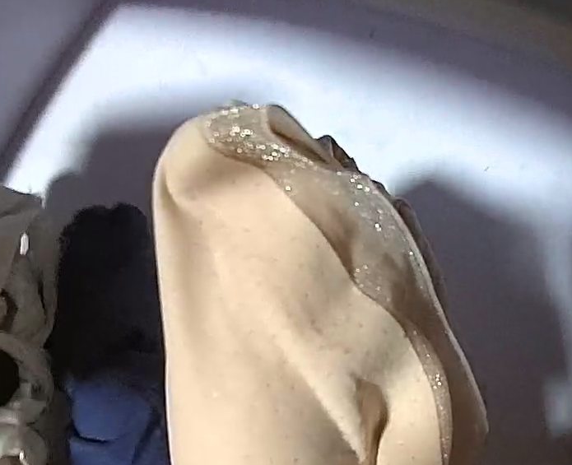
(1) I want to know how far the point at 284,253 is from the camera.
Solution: 0.078 m
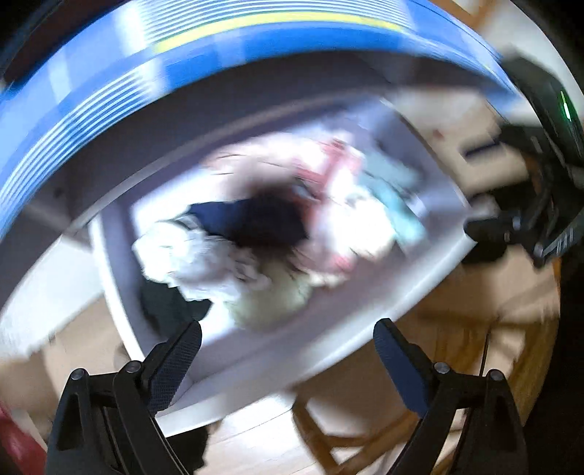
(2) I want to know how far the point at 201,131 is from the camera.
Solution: 0.232 m
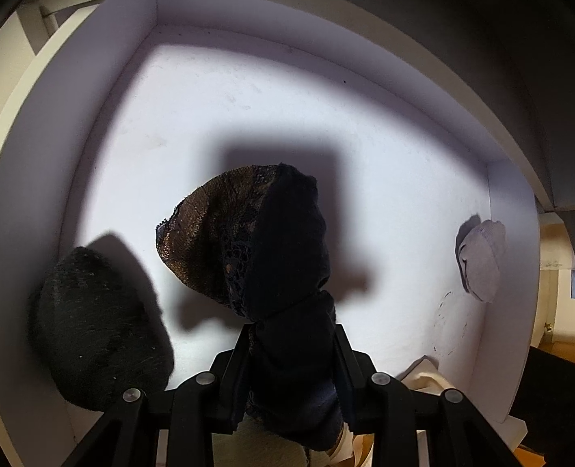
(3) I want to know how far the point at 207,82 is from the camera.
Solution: 0.141 m
